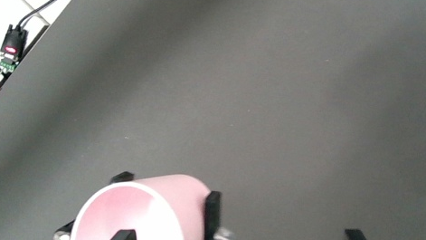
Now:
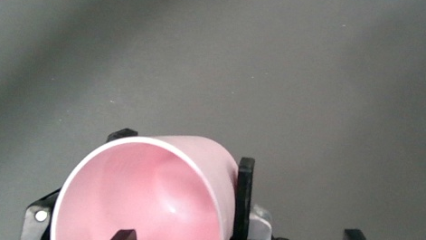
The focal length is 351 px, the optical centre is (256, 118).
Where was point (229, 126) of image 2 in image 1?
[230, 155]
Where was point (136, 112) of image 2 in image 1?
[147, 146]
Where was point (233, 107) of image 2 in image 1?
[233, 137]
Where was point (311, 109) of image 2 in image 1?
[303, 136]
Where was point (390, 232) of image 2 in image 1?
out of view
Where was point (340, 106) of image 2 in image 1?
[329, 132]
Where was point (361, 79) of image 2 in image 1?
[346, 107]
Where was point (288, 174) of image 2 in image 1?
[286, 196]
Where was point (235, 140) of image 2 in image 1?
[236, 168]
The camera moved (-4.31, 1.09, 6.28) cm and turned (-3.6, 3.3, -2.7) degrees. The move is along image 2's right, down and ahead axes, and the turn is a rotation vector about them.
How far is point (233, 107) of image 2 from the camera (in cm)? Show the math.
Same point in image 1: (233, 137)
Lens distortion: small
With the camera's turn undone = (233, 137) rotated by (3.6, -3.3, 2.7) degrees = (212, 113)
Disparity in x = 212 − 233 = -21 px
Pixels from centre = 212 − 256 = -44 px
Depth = (focal length × move right − pixels from centre × move ahead) / disparity = (351 × (-4.31) − (-44) × 6.28) / (-21) = (-1512.81 − (-276.32)) / (-21) = -1236.49 / (-21) = 58.9 cm
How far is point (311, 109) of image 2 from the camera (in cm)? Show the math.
Same point in image 1: (303, 136)
Lens distortion: small
With the camera's turn undone = (303, 136) rotated by (3.6, -3.3, 2.7) degrees = (282, 116)
Disparity in x = 282 − 311 = -29 px
Pixels from centre = 282 − 256 = 26 px
Depth = (focal length × move right − pixels from centre × move ahead) / disparity = (351 × (-4.31) − 26 × 6.28) / (-29) = (-1512.81 − 163.28) / (-29) = -1676.09 / (-29) = 57.8 cm
